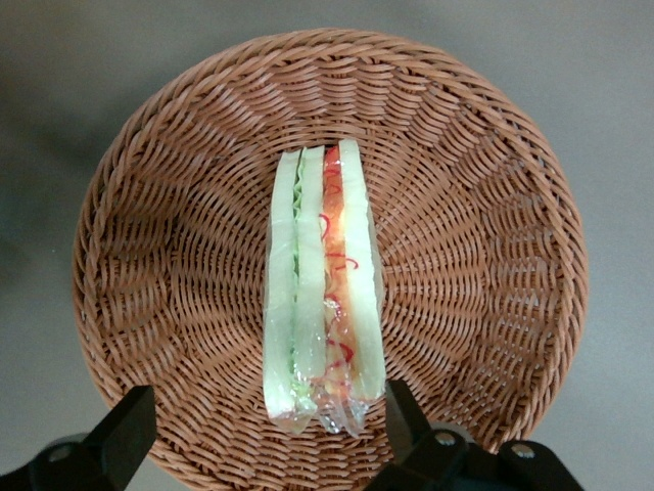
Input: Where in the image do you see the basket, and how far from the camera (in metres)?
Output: (489, 164), 0.232 m
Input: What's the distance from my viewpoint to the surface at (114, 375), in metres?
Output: About 0.236 m
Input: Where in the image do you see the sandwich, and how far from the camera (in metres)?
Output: (322, 285), 0.176 m
